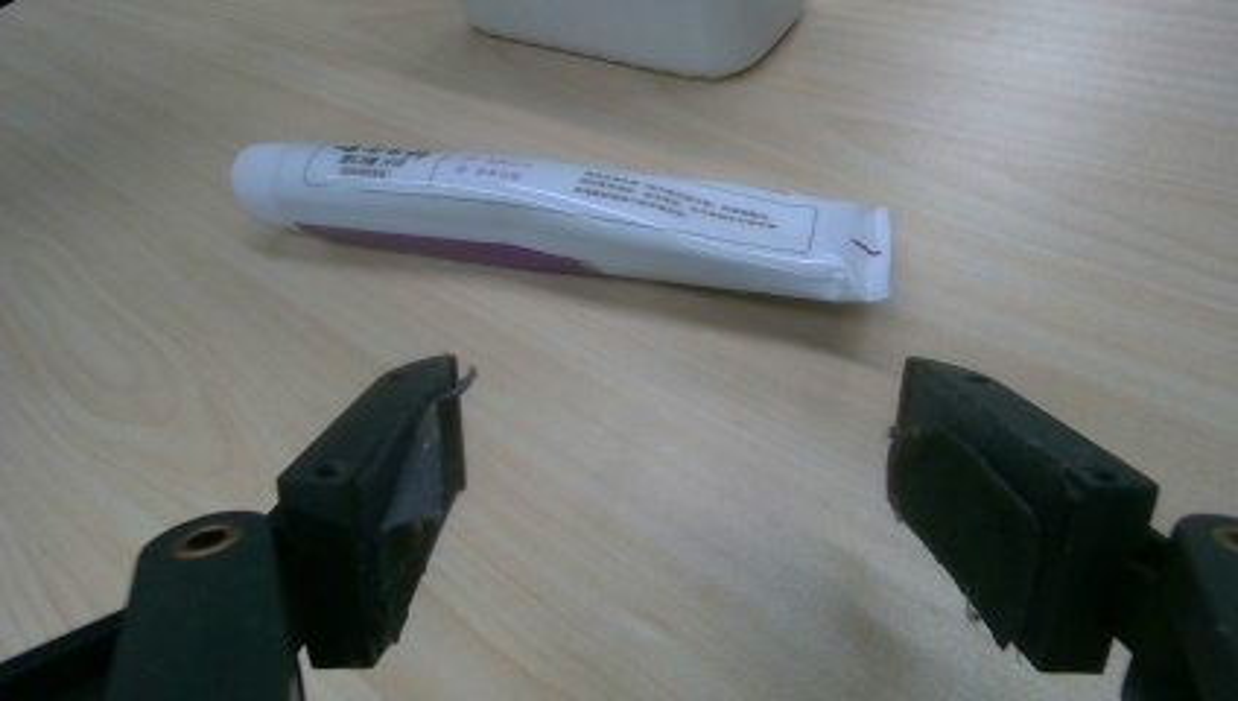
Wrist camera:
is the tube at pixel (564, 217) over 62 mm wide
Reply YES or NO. NO.
